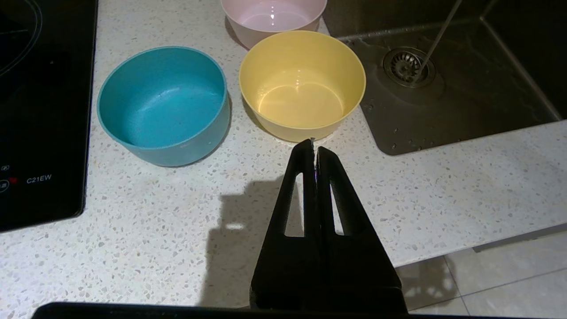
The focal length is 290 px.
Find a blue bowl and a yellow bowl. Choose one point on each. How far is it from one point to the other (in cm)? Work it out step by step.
Blue bowl: at (164, 109), depth: about 31.1 cm
Yellow bowl: at (302, 70), depth: about 33.5 cm
Offset across the image: about 15.8 cm
Depth offset = 33.5 - 31.1 = 2.4 cm
Straight-line distance = sqrt(offset across the image^2 + depth offset^2) = sqrt(15.8^2 + 2.4^2) = 16.0 cm
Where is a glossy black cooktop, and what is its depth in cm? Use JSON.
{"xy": [48, 28], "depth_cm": 35.9}
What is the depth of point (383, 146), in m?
0.30
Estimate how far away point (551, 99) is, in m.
0.33
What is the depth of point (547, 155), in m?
0.30
